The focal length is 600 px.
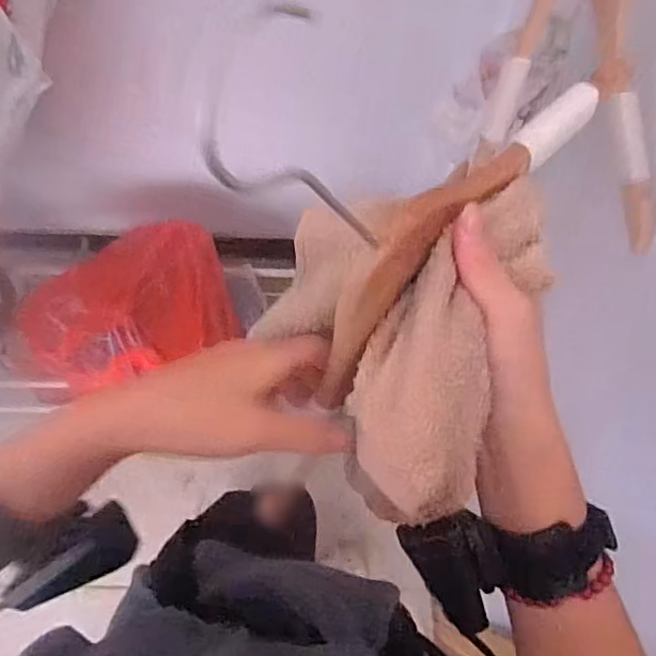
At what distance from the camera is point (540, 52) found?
0.539 m

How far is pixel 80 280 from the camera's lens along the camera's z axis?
3.445 feet

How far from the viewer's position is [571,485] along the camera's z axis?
1.011ft

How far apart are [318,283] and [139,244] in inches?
34.12

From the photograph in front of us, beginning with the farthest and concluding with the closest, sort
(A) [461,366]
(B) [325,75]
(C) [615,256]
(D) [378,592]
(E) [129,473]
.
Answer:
1. (E) [129,473]
2. (B) [325,75]
3. (C) [615,256]
4. (D) [378,592]
5. (A) [461,366]

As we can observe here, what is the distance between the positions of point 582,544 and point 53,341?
3.048ft

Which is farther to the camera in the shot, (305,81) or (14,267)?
(14,267)

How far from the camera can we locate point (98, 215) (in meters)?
1.327

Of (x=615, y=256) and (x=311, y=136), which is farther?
(x=311, y=136)

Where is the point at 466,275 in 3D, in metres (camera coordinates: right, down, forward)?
(0.066, -0.025, 0.289)

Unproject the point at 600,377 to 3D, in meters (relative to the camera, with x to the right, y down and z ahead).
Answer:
(0.245, 0.045, 0.540)

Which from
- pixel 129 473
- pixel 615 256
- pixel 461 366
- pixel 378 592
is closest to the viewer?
pixel 461 366

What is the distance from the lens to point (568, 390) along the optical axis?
0.568 meters

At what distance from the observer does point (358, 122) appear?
948 mm

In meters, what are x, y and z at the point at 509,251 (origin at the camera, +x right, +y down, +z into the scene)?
(0.088, -0.037, 0.294)

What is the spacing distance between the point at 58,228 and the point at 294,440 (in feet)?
3.795

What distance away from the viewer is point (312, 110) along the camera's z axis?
3.172 feet

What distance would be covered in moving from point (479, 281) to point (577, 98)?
139mm

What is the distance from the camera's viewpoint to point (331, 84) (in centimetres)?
94.1

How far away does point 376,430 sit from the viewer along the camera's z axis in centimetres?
29.0

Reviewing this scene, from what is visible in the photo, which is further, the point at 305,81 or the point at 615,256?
the point at 305,81

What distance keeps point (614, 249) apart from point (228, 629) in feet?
1.405

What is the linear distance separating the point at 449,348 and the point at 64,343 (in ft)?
2.945
